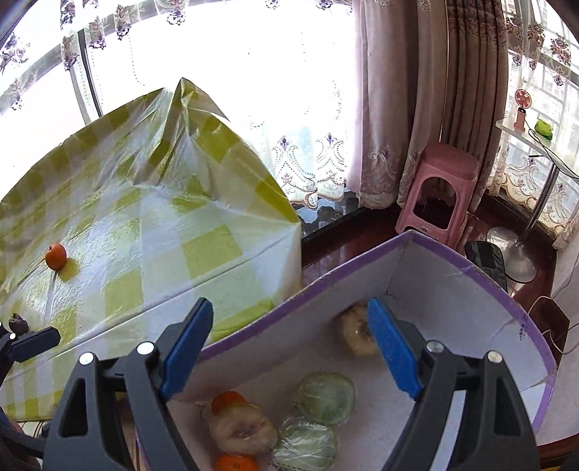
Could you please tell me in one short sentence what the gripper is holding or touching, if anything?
The gripper does not appear to be holding anything.
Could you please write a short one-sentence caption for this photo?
A robot gripper reaches over a container of produce beside a table with a checked cloth, in a room with curtained windows.
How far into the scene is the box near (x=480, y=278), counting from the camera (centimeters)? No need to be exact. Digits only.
17
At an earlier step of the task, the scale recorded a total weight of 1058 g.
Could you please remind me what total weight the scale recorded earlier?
1058 g
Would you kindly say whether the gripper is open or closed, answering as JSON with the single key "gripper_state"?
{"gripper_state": "open"}
